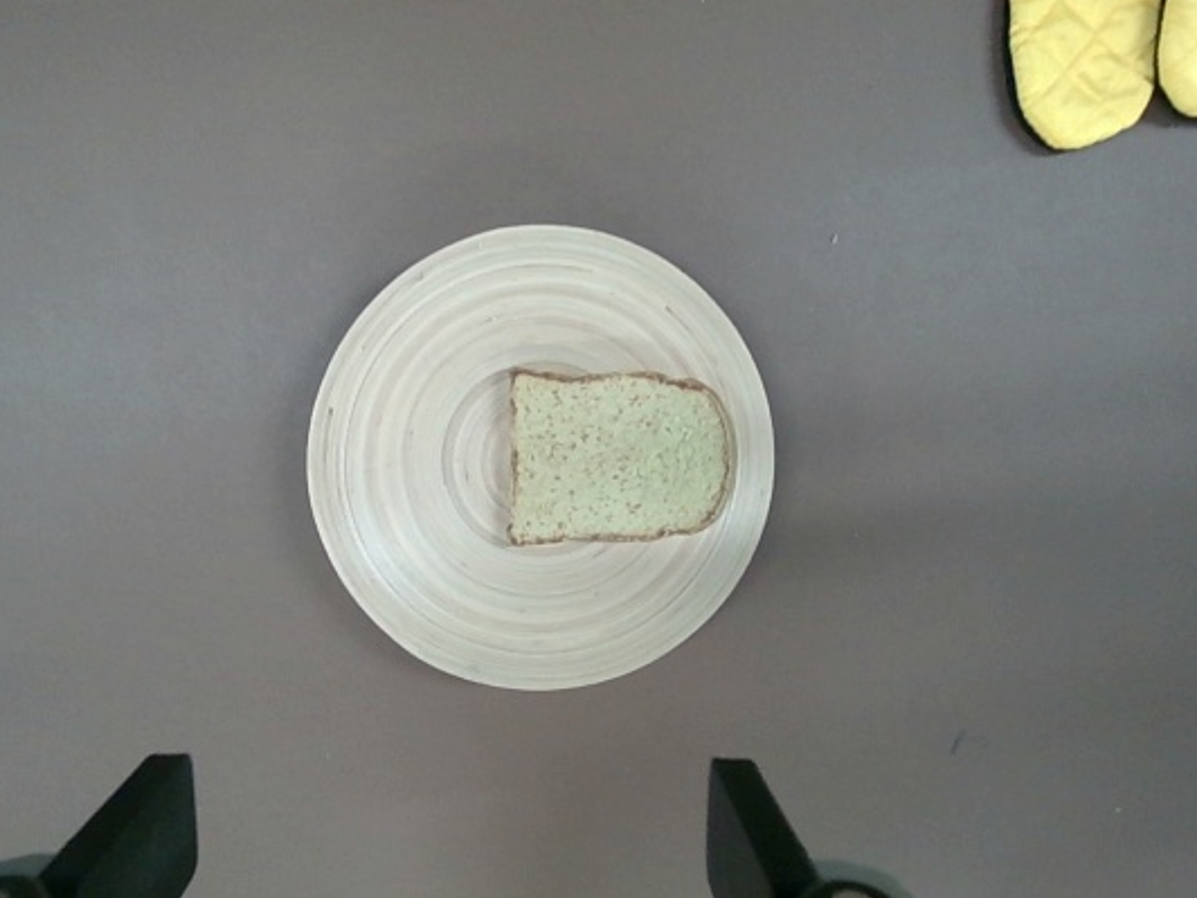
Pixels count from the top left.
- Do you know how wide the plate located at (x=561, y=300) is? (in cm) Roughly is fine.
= 31
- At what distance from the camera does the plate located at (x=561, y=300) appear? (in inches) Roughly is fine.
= 23
